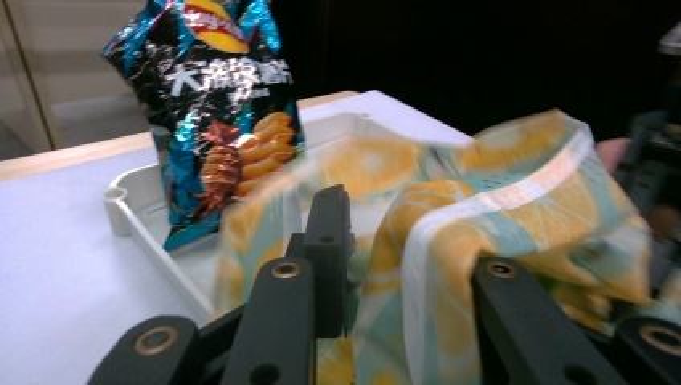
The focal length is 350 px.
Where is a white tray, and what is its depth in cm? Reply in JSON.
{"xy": [400, 119], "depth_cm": 57.9}
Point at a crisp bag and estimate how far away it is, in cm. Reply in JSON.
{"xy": [191, 52], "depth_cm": 25.4}
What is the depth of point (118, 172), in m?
0.330
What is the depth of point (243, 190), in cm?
27.2
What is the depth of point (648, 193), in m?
0.179
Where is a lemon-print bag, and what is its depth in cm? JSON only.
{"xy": [445, 199], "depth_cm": 9.6}
